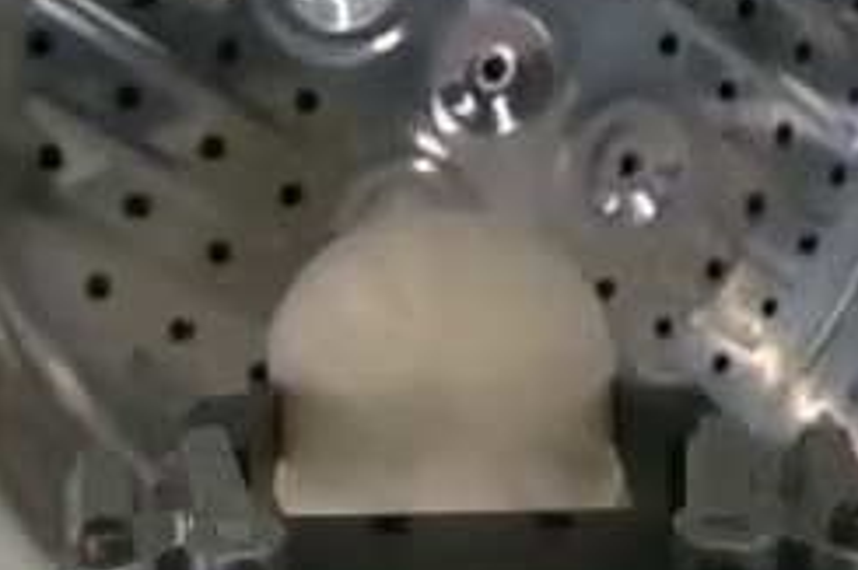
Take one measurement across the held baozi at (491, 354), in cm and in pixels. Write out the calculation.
Real span ≈ 7.1 cm
Endpoints: (271, 354), (614, 354)
Span in pixels = 614 - 271 = 343 px
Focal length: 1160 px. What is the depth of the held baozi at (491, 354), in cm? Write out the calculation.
Distance = focal length · real span / span in pixels = 1160 · 7.1 / 343 = 24.0 cm
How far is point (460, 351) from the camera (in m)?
0.23
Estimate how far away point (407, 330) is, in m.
0.24
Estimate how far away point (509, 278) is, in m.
0.24
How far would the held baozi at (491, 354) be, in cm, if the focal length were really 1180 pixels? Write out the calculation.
Distance = focal length · real span / span in pixels = 1180 · 7.1 / 343 = 24.4 cm
